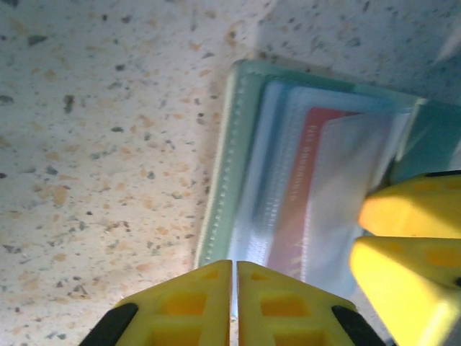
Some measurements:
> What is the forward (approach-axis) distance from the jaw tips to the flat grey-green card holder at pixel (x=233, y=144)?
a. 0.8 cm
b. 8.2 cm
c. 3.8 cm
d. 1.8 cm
d. 1.8 cm
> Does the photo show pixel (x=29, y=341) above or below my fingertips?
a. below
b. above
a. below
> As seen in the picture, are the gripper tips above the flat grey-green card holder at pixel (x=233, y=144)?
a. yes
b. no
b. no
